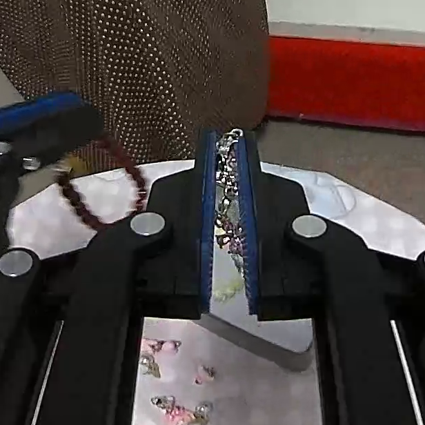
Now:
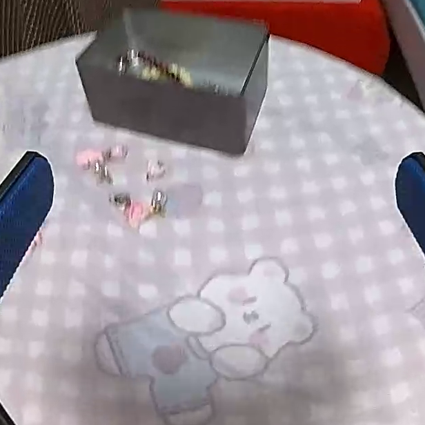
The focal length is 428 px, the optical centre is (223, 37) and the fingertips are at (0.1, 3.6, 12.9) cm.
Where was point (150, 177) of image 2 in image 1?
[199, 383]
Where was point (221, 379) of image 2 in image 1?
out of view
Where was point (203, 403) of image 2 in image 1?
out of view
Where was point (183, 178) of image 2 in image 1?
[234, 389]
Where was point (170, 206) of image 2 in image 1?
[214, 416]
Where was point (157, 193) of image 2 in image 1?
[202, 404]
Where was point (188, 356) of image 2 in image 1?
out of view
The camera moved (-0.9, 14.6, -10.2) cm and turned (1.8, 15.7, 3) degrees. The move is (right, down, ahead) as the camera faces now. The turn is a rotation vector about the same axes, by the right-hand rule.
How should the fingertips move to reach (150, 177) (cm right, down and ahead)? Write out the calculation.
In image 1: (199, 383)
Lens distortion: too large to triangulate
Estimated depth ≈ 31.5 cm
Right of the camera ≈ -5.7 cm
Down from the camera ≈ 10.9 cm
Offset = (right, down, depth) − fingertips = (-5.7, 10.9, 31.5) − (0.1, 3.6, 12.9) = (-5.8, 7.3, 18.6) cm
Between the fingers? no
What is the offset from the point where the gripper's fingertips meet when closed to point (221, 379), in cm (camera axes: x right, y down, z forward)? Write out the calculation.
In image 1: out of view, so can't triangulate
Estimated depth ≈ 18.7 cm
Right of the camera ≈ -0.1 cm
Down from the camera ≈ 19.7 cm
Offset = (right, down, depth) − fingertips = (-0.1, 19.7, 18.7) − (0.1, 3.6, 12.9) = (-0.2, 16.1, 5.8) cm
Between the fingers? no
